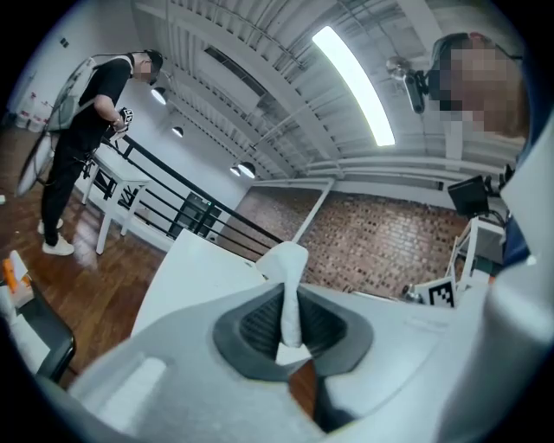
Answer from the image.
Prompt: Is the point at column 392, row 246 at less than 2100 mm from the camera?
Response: Yes

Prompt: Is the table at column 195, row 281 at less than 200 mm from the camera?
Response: No

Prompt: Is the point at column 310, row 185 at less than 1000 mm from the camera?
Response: No

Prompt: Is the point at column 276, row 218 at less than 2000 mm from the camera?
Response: No

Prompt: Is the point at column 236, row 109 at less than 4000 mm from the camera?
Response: Yes

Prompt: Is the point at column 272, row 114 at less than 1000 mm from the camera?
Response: No

